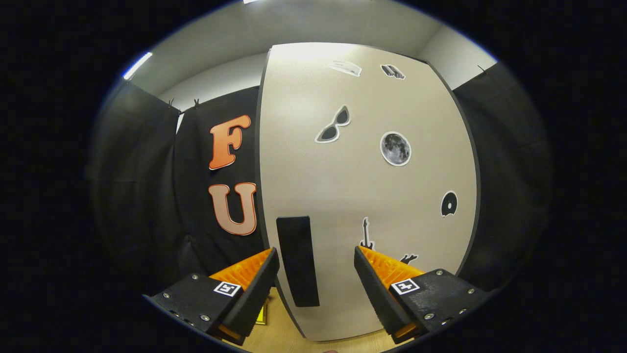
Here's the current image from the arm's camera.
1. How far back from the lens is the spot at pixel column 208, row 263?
approx. 66.0 cm
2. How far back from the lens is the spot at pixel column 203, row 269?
approx. 62.3 cm
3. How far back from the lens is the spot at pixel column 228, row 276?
approx. 8.1 cm
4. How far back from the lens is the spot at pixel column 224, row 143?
approx. 73.2 cm
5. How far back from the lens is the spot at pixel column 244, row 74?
approx. 85.2 cm
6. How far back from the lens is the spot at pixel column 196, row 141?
approx. 73.6 cm
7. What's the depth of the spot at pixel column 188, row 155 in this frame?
approx. 71.5 cm
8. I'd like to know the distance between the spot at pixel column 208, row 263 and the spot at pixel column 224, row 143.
approx. 79.7 cm
